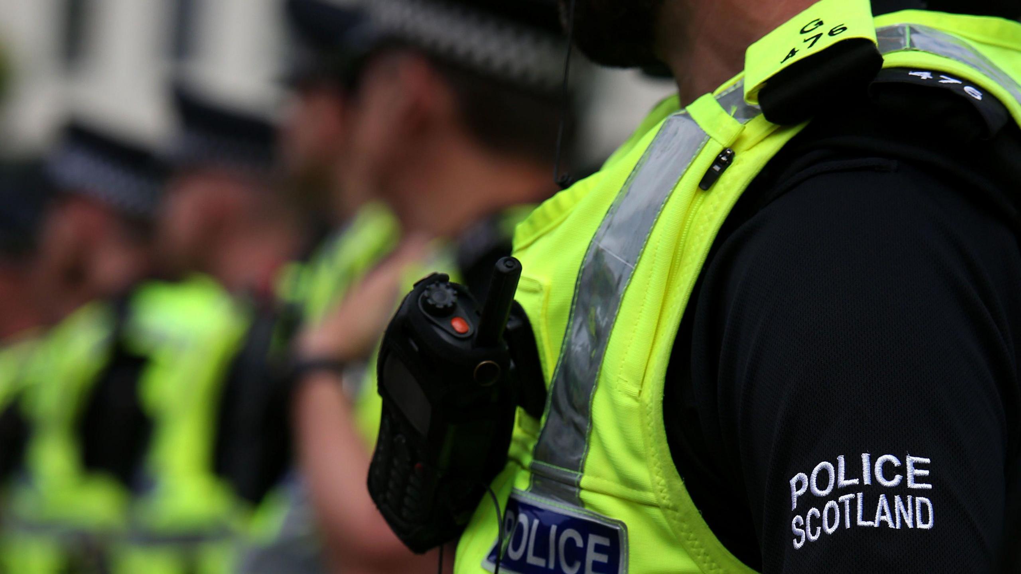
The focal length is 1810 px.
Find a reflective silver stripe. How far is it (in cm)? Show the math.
Pixel: (608, 297)
Edge pixels: (534, 490), (739, 83)
Span in the image = √((739 - 534)² + (490 - 83)²) = 456 px
Real span ≈ 27.0 cm
Distance = focal length · real span / span in the image = 1810 · 27.0 / 456 = 107.2 cm
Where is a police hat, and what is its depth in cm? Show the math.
Pixel: (107, 170)
Edge pixels: (56, 150), (161, 191)
Span in the image = √((161 - 56)² + (191 - 150)²) = 113 px
Real span ≈ 21.7 cm
Distance = focal length · real span / span in the image = 1810 · 21.7 / 113 = 347.6 cm
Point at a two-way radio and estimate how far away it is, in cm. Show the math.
Pixel: (448, 402)
Edge pixels: (411, 549), (503, 257)
Span in the image = √((503 - 411)² + (549 - 257)²) = 306 px
Real span ≈ 18.7 cm
Distance = focal length · real span / span in the image = 1810 · 18.7 / 306 = 110.6 cm
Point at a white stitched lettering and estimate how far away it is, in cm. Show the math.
Pixel: (863, 500)
Edge pixels: (791, 508), (933, 486)
Span in the image = √((933 - 791)² + (508 - 486)²) = 144 px
Real span ≈ 7.5 cm
Distance = focal length · real span / span in the image = 1810 · 7.5 / 144 = 94.3 cm
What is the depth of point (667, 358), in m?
1.028
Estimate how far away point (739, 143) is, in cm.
105.3
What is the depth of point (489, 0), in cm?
171.9
